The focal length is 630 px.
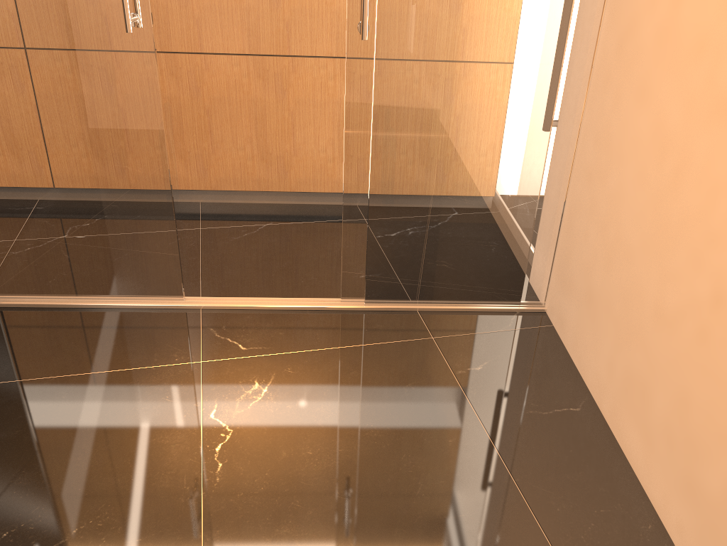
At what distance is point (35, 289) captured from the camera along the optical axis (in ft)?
9.54

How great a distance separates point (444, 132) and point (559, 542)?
1.58 m

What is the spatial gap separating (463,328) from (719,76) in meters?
1.51

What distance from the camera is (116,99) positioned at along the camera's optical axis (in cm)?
252

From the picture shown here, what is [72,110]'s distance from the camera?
2528mm

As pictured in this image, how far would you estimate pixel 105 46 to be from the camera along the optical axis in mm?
2420

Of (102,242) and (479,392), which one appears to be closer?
(479,392)

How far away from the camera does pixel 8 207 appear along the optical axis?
271cm

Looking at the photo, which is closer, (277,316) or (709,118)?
(709,118)

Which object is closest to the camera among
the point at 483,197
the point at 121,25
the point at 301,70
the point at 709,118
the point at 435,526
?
the point at 709,118

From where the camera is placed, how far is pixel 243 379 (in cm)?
249

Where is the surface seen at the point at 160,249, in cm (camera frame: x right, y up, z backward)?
(-92, 11, -283)

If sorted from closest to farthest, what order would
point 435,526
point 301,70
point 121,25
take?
point 435,526 → point 121,25 → point 301,70

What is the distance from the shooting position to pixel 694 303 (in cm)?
179

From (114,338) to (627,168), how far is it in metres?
2.16

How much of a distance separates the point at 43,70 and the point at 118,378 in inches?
48.6

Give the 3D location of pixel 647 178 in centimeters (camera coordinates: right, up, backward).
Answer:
(93, 31, -207)

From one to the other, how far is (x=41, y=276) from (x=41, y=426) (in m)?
0.90

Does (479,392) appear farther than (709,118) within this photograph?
Yes

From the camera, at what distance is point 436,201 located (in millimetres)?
2745

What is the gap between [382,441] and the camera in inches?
87.2

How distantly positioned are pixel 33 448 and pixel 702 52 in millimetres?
2426

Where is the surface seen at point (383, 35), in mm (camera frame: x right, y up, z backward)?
(78, 907, -2412)
